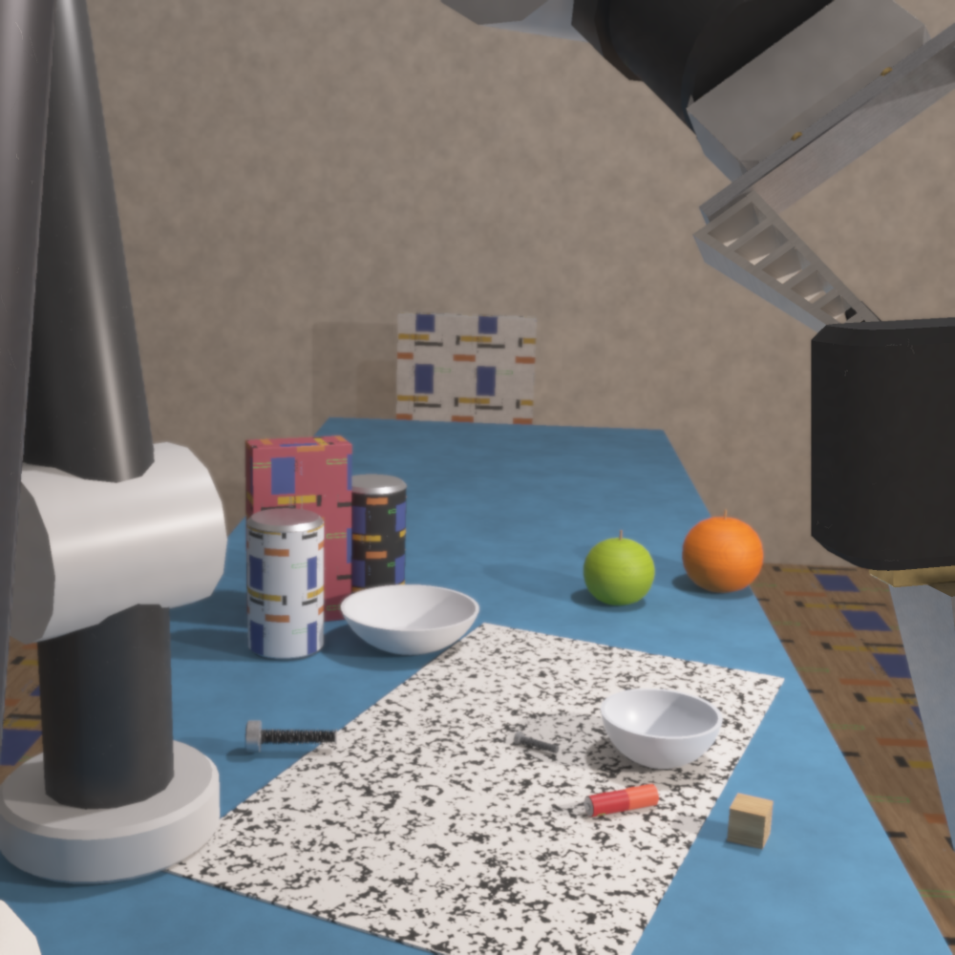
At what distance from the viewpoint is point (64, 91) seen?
70.1 cm

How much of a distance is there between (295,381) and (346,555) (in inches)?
117.96

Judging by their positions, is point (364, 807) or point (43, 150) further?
point (364, 807)

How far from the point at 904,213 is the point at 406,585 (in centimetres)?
316.7

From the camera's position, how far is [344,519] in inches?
45.74

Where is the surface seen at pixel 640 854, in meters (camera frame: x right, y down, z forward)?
(0.102, 0.237, 0.783)

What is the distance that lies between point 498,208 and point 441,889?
11.095ft

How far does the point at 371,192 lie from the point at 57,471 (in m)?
3.368

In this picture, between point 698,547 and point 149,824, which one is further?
point 698,547

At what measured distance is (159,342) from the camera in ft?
13.453

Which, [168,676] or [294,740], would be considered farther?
[294,740]

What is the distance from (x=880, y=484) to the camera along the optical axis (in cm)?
24.9

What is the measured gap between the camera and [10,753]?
2633mm

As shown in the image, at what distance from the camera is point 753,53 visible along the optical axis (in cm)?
42.1

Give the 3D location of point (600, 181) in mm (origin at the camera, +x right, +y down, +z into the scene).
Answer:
(384, -926, 3898)

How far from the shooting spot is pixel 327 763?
891mm

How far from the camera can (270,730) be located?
905 millimetres
